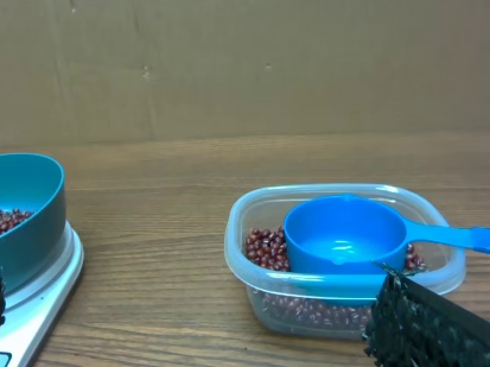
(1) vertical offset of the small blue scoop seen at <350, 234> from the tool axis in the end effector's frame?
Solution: 125 millimeters down
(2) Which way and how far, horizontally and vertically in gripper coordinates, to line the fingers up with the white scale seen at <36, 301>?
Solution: 130 millimeters left / 172 millimeters down
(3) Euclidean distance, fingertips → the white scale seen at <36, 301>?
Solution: 270 millimeters
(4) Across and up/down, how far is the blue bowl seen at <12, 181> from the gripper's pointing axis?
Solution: 186 millimeters left / 119 millimeters down
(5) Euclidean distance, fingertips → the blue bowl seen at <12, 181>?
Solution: 350 millimeters
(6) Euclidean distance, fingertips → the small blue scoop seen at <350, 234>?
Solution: 264 millimeters
